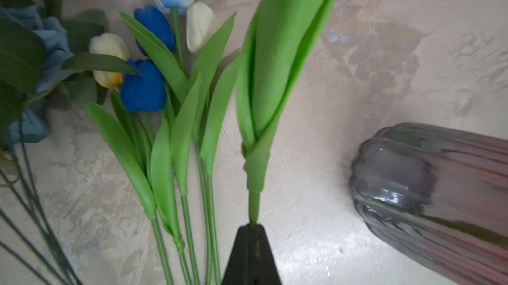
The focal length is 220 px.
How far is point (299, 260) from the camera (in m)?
0.211
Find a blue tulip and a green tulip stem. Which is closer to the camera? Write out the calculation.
Blue tulip: pixel (142, 94), depth ~ 18.4 cm
Green tulip stem: pixel (155, 222), depth ~ 20.6 cm
Depths: 18.4 < 20.6
Closer: blue tulip
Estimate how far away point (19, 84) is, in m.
0.122
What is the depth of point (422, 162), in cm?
15.5
